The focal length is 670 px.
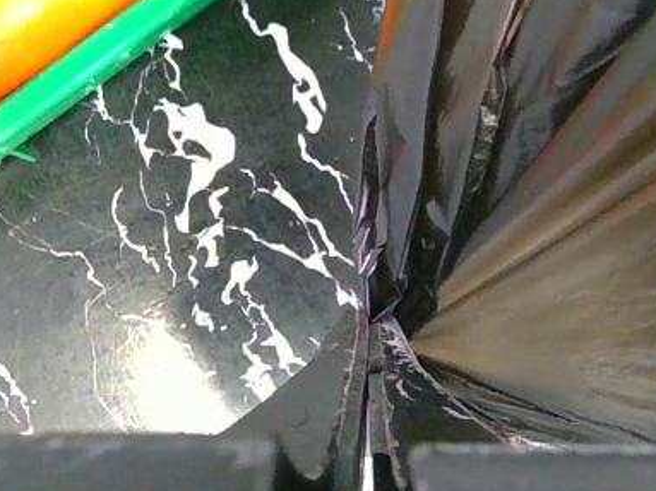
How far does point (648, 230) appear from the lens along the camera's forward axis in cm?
15.0

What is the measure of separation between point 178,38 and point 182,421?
0.564 feet

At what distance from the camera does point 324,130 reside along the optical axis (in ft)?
1.02

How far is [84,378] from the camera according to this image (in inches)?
11.78

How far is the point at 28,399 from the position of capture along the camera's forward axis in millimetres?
296

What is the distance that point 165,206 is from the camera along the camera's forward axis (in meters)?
0.30

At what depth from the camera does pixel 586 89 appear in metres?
0.14

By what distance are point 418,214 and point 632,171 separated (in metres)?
0.05

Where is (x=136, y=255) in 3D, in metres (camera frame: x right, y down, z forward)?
(-0.084, 0.005, 0.302)

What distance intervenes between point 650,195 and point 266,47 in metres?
0.21

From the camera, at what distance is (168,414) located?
30.4 cm

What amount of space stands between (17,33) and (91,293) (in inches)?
4.64

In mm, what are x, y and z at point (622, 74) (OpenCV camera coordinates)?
(64, -37, 140)

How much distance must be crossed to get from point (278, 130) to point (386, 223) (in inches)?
7.20

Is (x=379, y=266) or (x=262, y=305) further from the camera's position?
(x=262, y=305)

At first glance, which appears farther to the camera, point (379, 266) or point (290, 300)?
point (290, 300)

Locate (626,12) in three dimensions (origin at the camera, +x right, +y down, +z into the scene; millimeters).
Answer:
(64, -50, 138)

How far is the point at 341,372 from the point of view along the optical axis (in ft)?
0.35

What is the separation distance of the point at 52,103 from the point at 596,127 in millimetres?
183

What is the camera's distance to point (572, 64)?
141 mm

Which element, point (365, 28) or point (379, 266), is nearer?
point (379, 266)
